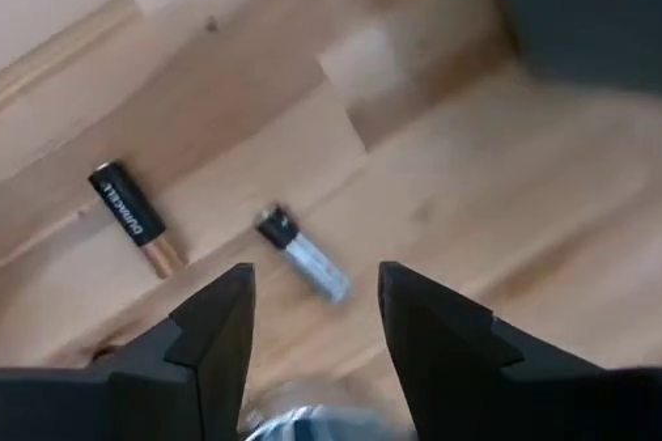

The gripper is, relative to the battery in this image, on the right.
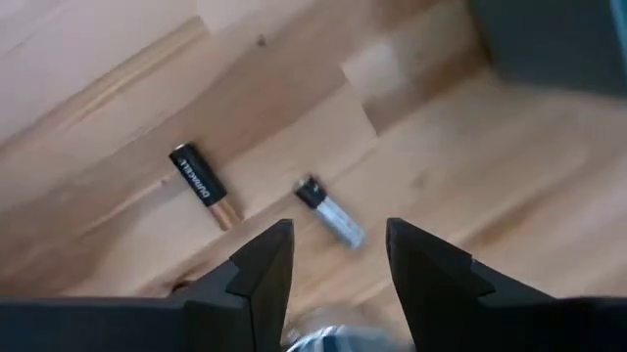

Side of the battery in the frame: left.
